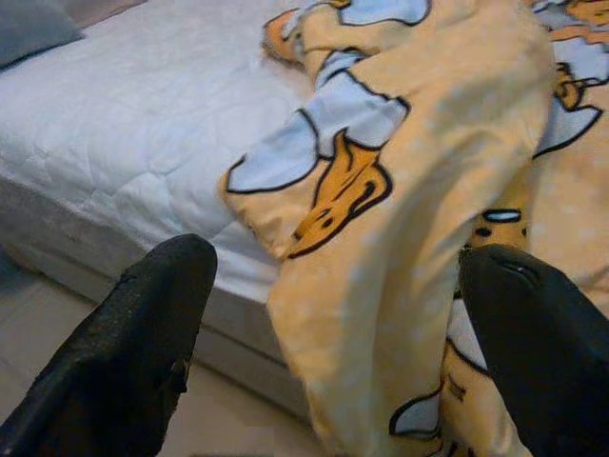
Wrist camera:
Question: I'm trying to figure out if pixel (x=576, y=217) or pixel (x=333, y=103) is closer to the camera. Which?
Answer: pixel (x=576, y=217)

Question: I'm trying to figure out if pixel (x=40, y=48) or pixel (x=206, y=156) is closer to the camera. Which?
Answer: pixel (x=206, y=156)

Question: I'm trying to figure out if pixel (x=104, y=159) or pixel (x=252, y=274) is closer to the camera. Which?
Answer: pixel (x=252, y=274)

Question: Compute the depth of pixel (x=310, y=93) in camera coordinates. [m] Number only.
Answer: 0.533

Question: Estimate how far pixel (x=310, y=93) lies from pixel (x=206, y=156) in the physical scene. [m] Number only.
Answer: 0.167

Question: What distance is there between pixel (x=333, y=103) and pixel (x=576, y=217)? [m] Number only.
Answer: 0.241

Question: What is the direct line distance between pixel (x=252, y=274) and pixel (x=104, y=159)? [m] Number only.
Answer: 0.317

